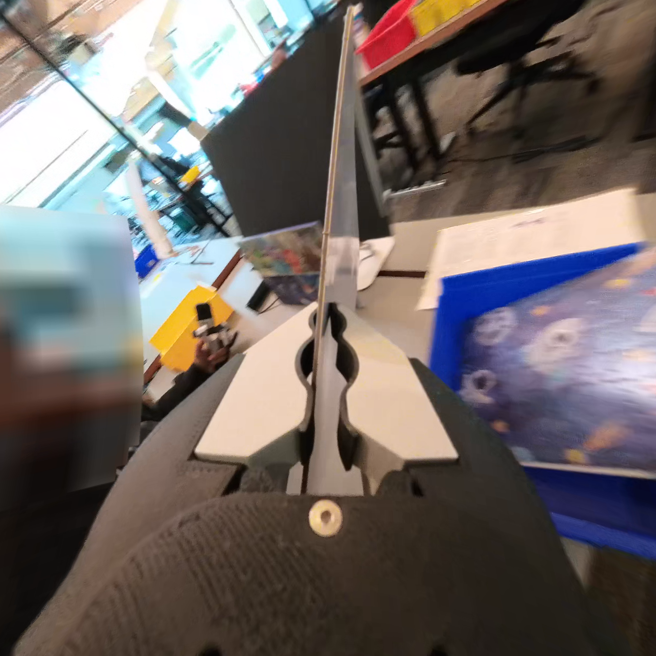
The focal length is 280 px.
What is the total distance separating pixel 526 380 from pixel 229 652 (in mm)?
383

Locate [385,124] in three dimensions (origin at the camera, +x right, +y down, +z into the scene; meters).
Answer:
(0.584, -2.077, 2.809)

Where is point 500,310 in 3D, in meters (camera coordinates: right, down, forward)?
(0.257, -0.027, 0.410)

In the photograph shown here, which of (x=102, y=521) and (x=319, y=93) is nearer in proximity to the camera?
(x=102, y=521)

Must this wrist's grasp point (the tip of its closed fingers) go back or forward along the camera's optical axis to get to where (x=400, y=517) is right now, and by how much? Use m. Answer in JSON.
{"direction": "back", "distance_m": 0.103}

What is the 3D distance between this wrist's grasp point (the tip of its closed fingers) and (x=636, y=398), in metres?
0.29

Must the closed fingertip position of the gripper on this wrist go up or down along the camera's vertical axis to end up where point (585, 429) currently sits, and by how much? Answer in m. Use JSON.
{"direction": "down", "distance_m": 0.111}

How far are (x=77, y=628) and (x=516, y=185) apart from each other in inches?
76.73

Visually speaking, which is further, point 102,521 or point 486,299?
point 486,299

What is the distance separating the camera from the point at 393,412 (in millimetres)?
75

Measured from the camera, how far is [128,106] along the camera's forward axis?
4831mm

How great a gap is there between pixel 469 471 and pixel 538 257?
530 millimetres

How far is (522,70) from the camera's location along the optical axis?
1.61 meters

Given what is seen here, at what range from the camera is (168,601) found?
0.04 metres

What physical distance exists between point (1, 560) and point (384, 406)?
49.0 cm

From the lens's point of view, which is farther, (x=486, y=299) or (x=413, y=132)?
(x=413, y=132)

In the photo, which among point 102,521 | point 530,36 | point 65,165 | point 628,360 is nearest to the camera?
point 102,521

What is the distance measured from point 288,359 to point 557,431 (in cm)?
32.4

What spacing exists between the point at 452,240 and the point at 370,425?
610 millimetres

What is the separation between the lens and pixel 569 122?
4.896 ft

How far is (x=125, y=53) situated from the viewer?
186.81 inches

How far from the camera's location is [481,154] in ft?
5.82

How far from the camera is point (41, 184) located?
186.11 inches

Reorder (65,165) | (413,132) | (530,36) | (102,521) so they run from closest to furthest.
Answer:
(102,521) < (530,36) < (413,132) < (65,165)

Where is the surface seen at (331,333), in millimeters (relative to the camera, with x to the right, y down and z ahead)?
(2, 3, 130)

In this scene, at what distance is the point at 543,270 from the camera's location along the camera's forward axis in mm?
353

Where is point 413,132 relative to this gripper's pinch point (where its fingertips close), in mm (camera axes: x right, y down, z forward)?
(762, -1730, 2298)
